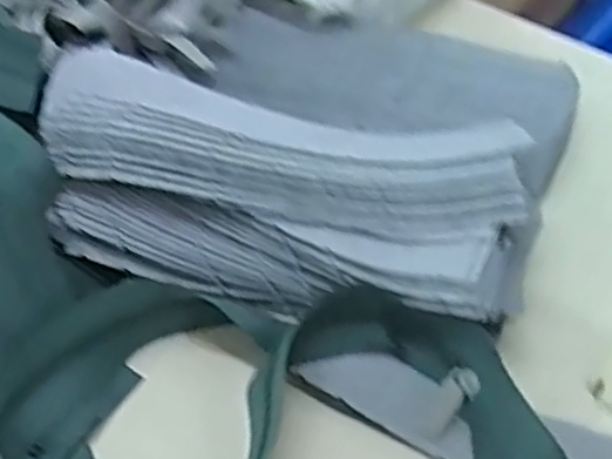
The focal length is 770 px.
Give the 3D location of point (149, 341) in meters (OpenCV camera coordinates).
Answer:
(-0.073, 0.052, 0.354)

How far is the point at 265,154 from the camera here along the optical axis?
0.365 meters

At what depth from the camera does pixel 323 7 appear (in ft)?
1.530

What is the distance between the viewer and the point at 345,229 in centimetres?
35.5

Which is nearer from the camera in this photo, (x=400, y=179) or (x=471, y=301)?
(x=471, y=301)

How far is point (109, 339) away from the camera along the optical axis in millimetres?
343

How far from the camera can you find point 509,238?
35.5 cm

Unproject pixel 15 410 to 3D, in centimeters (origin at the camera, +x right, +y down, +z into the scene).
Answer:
(-12.0, 7.4, 30.8)

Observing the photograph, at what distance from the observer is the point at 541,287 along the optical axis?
1.321ft

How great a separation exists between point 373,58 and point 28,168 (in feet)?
0.748

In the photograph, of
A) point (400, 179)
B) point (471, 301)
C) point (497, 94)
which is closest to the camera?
point (471, 301)

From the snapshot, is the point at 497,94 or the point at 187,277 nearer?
the point at 187,277

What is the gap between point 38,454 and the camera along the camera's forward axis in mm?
309

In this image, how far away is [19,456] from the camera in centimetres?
30.4

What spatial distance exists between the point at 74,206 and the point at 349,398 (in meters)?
0.156

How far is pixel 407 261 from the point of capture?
345 mm

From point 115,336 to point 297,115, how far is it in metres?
0.154

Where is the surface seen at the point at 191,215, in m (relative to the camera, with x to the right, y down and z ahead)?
(-0.054, -0.007, 0.361)

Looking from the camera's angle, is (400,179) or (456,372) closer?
(456,372)

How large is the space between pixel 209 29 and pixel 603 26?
548mm

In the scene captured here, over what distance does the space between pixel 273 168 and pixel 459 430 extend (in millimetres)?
145

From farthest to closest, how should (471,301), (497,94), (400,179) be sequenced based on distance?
(497,94)
(400,179)
(471,301)

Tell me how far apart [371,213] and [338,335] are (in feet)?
0.193
